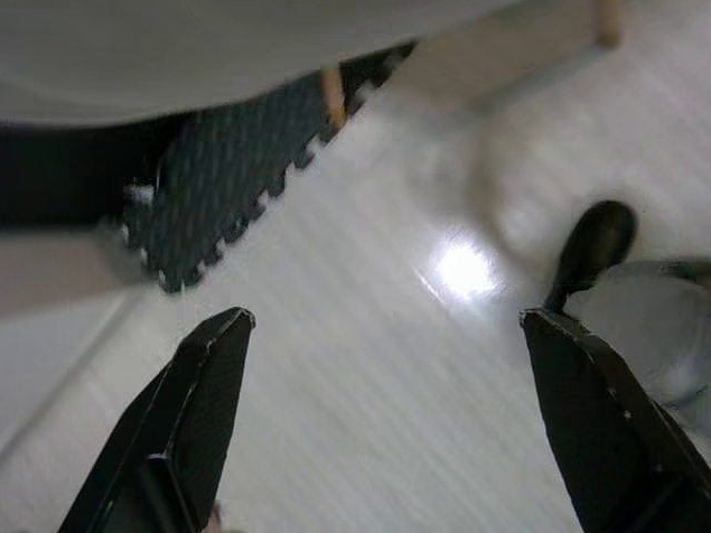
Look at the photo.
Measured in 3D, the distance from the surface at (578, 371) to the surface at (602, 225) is 588 millimeters.
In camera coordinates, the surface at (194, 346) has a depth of 85 millimeters.
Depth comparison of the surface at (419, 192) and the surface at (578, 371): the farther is the surface at (419, 192).
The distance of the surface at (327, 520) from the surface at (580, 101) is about 752 millimeters.
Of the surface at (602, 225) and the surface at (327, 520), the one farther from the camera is the surface at (327, 520).
